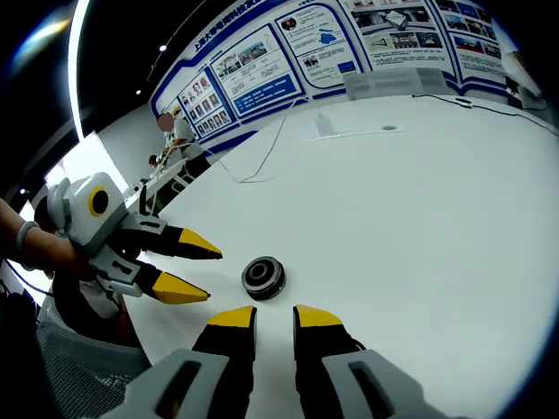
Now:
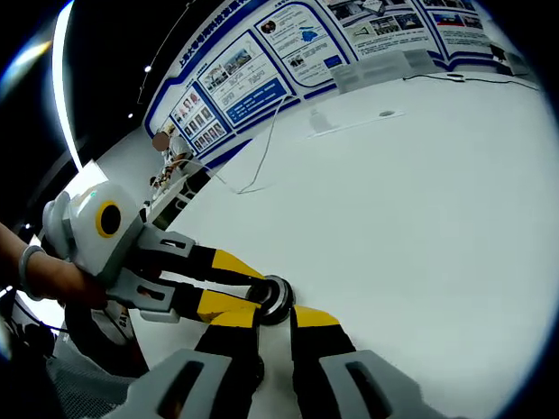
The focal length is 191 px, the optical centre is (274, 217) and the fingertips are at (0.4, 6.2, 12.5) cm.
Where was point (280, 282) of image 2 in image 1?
[275, 263]
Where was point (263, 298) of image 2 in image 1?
[258, 275]
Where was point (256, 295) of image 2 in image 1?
[251, 273]
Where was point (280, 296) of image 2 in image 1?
[274, 274]
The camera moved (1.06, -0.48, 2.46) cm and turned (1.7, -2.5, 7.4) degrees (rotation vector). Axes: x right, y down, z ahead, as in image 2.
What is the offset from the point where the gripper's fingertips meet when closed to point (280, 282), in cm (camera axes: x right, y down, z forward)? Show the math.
Match in image 1: (275, 263)
Lens distortion: too large to triangulate
Estimated depth ≈ 15.1 cm
Right of the camera ≈ 0.5 cm
Down from the camera ≈ 5.4 cm
From the fingertips = (right, down, depth) - fingertips = (0.5, 5.4, 15.1) - (0.4, 6.2, 12.5) = (0.1, -0.8, 2.6) cm
If I closed now, would that point be between the fingertips? no
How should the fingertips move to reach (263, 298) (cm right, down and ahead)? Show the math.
Match in image 1: (258, 275)
Lens distortion: too large to triangulate
Estimated depth ≈ 14.4 cm
Right of the camera ≈ -0.9 cm
Down from the camera ≈ 6.6 cm
From the fingertips = (right, down, depth) - fingertips = (-0.9, 6.6, 14.4) - (0.4, 6.2, 12.5) = (-1.3, 0.4, 1.9) cm
If I closed now, would that point be between the fingertips? no
